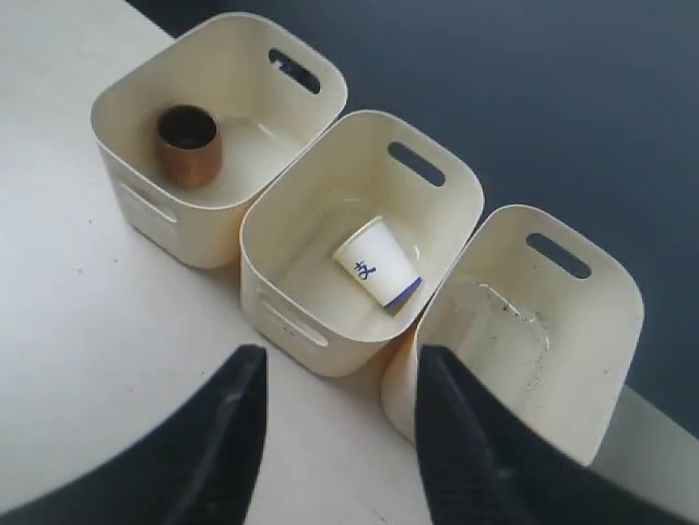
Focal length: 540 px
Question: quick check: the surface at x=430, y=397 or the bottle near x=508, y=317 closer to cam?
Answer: Going with the surface at x=430, y=397.

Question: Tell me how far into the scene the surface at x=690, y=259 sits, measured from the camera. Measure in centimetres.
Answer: Roughly 83.4cm.

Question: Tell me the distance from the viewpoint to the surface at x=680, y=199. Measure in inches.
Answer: Somewhere near 31.1in.

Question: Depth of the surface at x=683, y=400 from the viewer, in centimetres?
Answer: Approximately 101.3cm.

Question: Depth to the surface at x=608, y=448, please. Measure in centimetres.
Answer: Its depth is about 60.1cm.

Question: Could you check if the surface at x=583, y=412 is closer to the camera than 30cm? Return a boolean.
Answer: false

